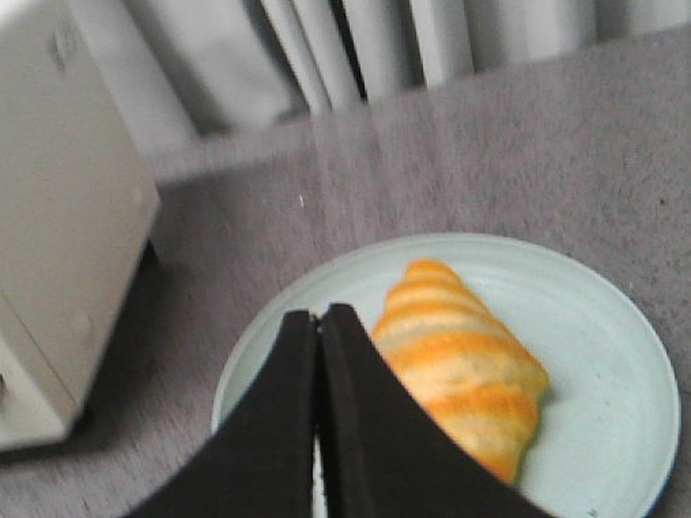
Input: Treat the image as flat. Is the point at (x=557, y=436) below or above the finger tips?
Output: In the image, the point at (x=557, y=436) is below the finger tips.
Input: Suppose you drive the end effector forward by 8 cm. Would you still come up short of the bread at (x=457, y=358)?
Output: Yes.
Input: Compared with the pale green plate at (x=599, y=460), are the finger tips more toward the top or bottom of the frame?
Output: The finger tips are nearer the top of the frame than the pale green plate at (x=599, y=460).
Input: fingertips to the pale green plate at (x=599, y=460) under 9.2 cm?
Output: No.
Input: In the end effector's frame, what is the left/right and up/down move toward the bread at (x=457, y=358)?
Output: Move 5.9 cm to the right and 10.0 cm down.
